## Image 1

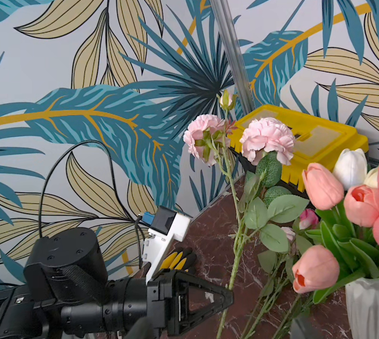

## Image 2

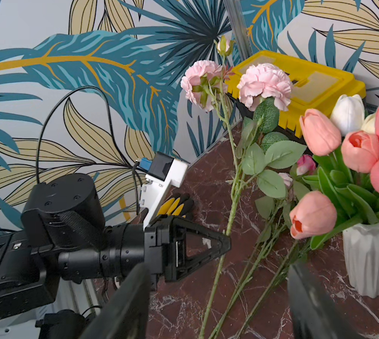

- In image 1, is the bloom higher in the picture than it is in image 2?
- No
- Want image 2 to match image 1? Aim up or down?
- Up
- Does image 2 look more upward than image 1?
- No
